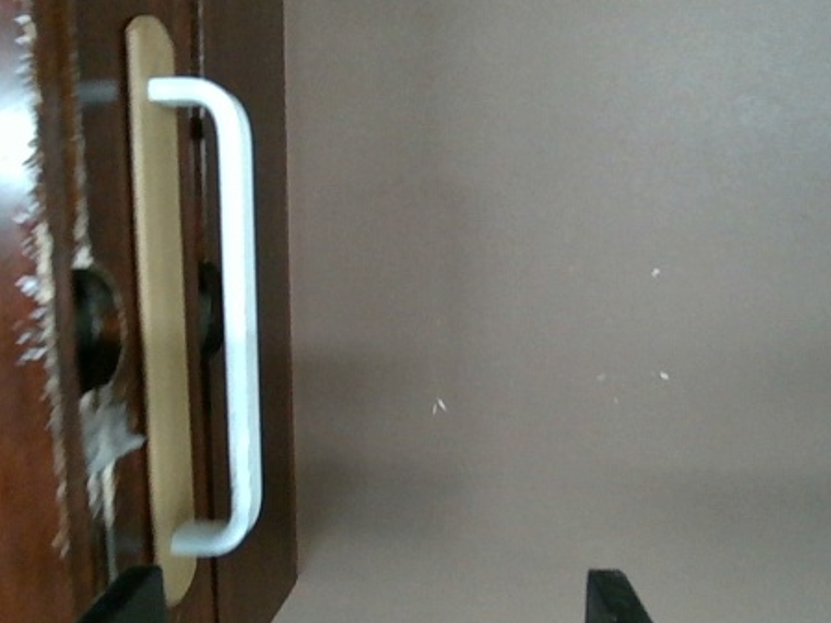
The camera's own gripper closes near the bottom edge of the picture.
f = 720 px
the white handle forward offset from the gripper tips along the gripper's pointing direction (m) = 0.09
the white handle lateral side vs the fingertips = left
